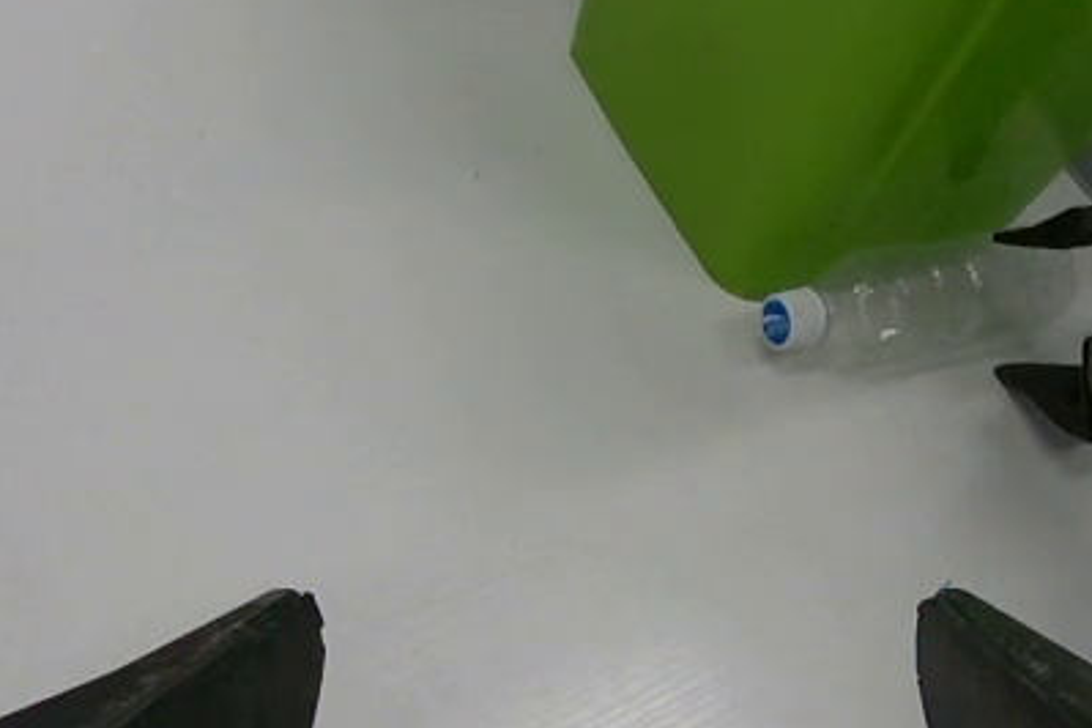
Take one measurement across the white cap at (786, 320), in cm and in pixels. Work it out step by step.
Physical size ≈ 3.6 cm
Edges: (761, 325), (828, 314)
Apparent size = sqrt((828 - 761)^2 + (325 - 314)^2) = 68 px
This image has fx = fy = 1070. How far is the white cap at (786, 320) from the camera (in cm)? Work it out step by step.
Distance from the camera = focal length * physical size / apparent size = 1070 * 3.6 / 68 = 56.6 cm
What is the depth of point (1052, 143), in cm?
59.6
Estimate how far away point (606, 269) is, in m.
0.58
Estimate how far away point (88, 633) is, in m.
0.40
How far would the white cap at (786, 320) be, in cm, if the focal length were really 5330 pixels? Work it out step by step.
Distance from the camera = focal length * physical size / apparent size = 5330 * 3.6 / 68 = 282.2 cm
